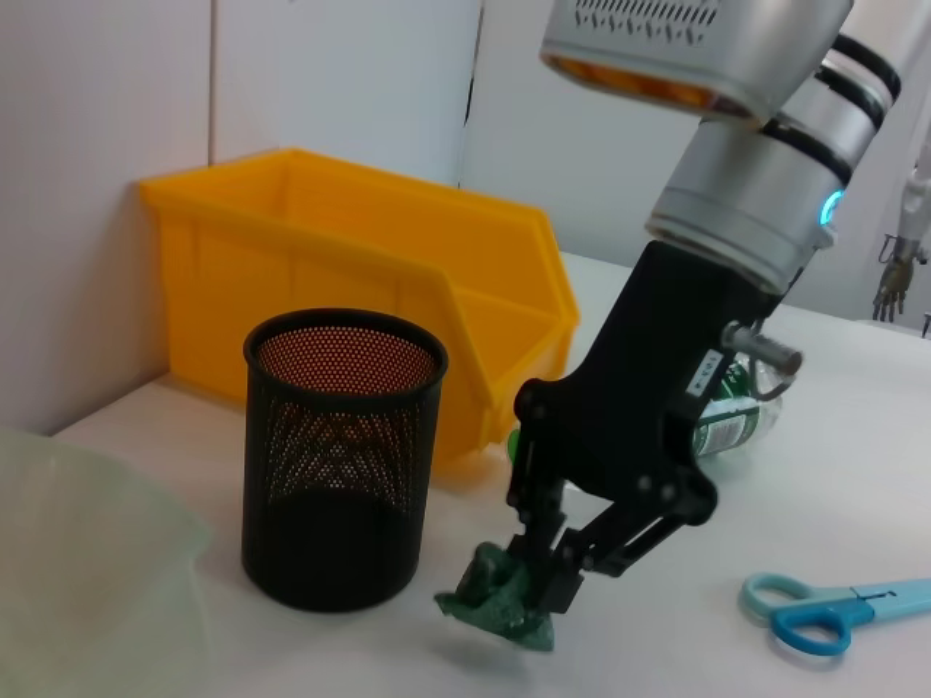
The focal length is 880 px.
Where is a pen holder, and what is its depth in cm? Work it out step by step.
Position in the image: (344, 381)
Edges: (344, 611), (346, 310)
Size in the image = √((346 - 344)² + (611 - 310)²) = 301 px
True size ≈ 12.9 cm
Depth = focal length · true size / size in the image = 880 · 12.9 / 301 = 37.7 cm
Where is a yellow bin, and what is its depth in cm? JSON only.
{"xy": [282, 231], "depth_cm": 44.0}
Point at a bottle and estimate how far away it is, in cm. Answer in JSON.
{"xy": [735, 418], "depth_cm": 49.5}
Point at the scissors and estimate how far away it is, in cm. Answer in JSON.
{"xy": [838, 610], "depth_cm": 40.1}
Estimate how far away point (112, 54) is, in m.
0.429
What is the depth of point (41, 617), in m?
0.336
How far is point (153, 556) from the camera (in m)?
0.324
